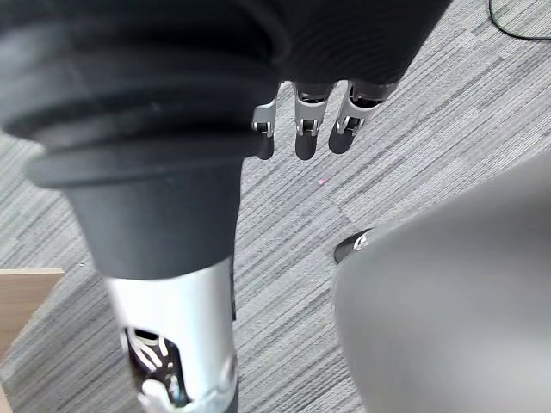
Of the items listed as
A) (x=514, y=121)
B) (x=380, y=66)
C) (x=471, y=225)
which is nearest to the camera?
(x=380, y=66)

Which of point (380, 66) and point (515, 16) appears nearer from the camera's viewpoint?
point (380, 66)

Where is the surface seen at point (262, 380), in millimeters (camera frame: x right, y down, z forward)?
(-14, 375, 591)

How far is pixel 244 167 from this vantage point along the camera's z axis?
0.670 m

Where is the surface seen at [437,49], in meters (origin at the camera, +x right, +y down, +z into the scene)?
(0.395, -0.390, 0.596)

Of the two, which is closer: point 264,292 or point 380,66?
point 380,66

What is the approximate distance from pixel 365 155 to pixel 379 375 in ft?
1.743

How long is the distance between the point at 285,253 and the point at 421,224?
503mm

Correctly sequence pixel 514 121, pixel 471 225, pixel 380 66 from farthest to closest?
pixel 514 121 → pixel 471 225 → pixel 380 66

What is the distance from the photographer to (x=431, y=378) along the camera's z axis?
0.132m

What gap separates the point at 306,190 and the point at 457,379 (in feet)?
1.711

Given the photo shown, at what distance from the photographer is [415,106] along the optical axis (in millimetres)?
593

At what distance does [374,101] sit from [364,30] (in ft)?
0.233

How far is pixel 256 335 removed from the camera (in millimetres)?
608

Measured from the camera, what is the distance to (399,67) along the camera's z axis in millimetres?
66

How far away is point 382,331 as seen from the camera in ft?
0.506

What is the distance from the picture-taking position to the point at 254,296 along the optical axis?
2.037 ft

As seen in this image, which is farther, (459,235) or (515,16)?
(515,16)

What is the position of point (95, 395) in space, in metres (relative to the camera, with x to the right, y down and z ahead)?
(-0.457, 0.474, 0.677)

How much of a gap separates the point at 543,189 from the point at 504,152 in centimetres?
62.3

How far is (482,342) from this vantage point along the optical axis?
117 mm

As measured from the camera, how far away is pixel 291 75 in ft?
0.201

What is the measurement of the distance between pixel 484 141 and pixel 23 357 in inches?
52.64
